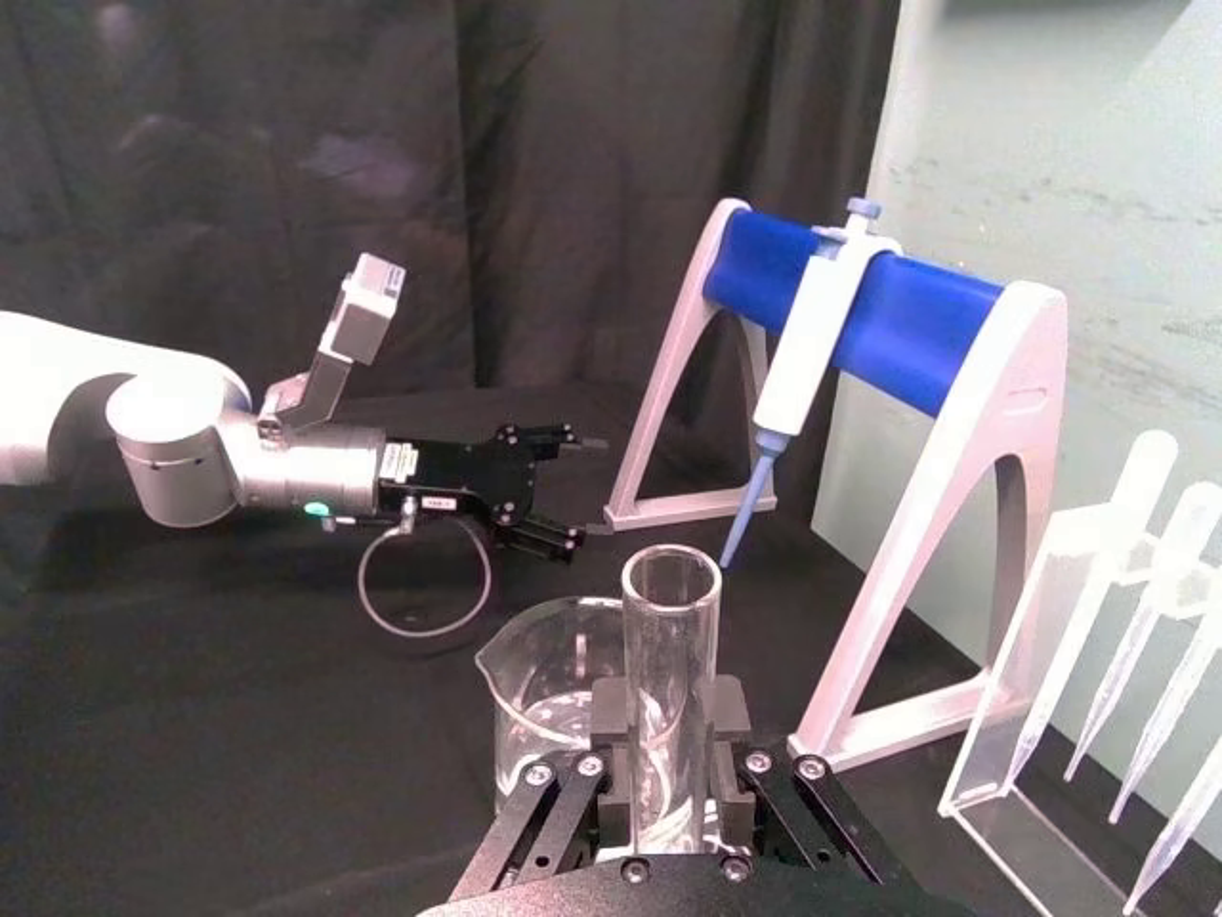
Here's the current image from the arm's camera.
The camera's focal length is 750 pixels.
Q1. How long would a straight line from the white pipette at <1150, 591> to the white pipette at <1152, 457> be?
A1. 5.4 centimetres

